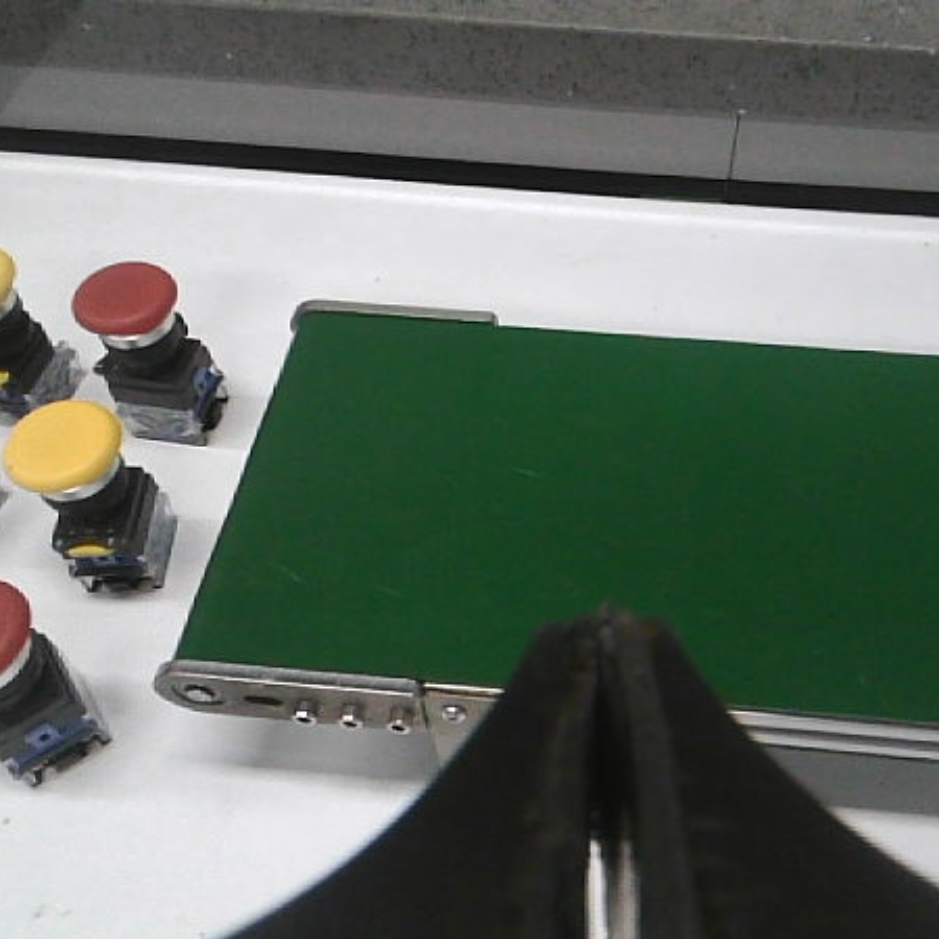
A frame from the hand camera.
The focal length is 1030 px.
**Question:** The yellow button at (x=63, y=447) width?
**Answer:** 1.4 inches

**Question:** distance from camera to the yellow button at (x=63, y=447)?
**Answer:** 13.7 inches

